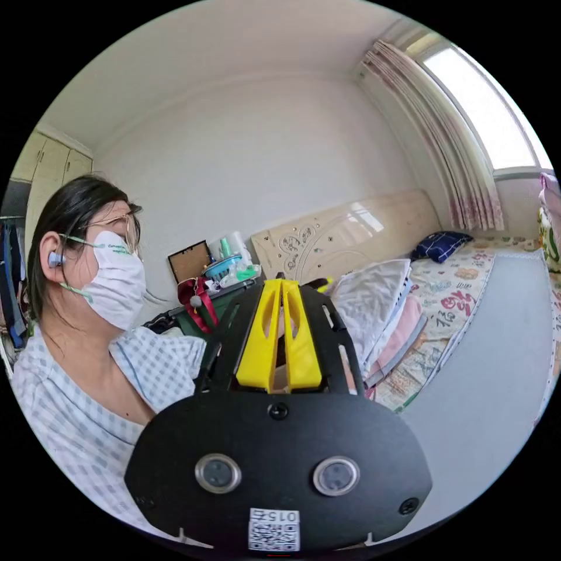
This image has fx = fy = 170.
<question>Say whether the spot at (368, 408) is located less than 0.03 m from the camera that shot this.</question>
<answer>no</answer>
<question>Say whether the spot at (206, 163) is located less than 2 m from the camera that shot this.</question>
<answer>yes</answer>
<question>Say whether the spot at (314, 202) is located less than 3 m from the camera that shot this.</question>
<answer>yes</answer>
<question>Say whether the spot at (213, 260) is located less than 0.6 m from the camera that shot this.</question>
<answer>no</answer>
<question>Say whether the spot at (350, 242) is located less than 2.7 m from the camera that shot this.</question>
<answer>yes</answer>
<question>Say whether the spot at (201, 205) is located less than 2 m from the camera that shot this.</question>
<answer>yes</answer>
